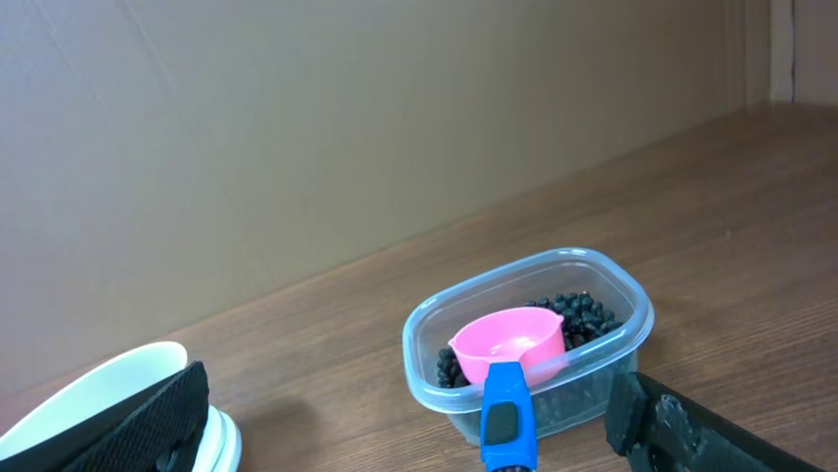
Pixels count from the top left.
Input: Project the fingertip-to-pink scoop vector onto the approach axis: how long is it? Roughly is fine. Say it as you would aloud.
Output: Seventeen centimetres
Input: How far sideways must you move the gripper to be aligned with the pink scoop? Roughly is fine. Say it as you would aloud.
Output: Right by seven centimetres
